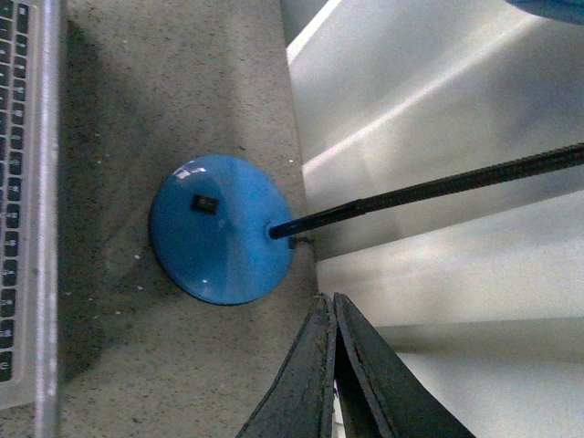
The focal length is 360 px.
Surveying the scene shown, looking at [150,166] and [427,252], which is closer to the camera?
[427,252]

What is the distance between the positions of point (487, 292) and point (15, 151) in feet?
1.115

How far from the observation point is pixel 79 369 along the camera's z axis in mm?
247

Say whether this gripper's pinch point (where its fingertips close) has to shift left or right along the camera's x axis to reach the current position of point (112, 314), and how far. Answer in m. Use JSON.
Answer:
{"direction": "left", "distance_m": 0.141}

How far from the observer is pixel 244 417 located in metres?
0.306

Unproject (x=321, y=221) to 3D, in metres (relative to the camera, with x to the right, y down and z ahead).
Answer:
(0.022, -0.002, 0.278)

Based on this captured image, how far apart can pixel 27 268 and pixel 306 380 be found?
24.9 centimetres

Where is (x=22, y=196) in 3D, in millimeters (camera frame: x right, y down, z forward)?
(-186, -19, 248)

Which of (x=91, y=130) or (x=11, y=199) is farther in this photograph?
(x=91, y=130)

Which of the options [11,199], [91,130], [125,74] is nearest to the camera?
[11,199]

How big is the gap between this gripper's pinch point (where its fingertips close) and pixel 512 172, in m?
0.132

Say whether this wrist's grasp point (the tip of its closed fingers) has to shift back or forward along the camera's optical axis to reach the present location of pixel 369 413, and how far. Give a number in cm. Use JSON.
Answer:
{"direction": "back", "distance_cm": 3.3}

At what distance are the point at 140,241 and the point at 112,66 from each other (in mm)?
159

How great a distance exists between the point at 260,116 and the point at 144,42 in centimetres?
13.3

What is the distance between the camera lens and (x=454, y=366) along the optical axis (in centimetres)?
27.6

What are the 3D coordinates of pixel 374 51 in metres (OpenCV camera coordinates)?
(0.087, -0.182, 0.382)

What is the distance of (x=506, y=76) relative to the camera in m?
0.238

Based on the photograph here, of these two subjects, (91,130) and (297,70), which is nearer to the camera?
(91,130)

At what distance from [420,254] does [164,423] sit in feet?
0.768

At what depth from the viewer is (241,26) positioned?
0.425 meters

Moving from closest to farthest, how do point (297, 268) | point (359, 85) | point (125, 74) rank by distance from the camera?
point (125, 74)
point (297, 268)
point (359, 85)

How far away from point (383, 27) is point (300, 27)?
12.5 cm

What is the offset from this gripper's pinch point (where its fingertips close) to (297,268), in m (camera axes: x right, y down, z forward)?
(-0.003, 0.025, 0.281)

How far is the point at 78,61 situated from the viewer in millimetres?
302

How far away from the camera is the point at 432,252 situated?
0.279 meters

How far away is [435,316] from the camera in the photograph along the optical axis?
28.2 cm

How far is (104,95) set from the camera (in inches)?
12.08
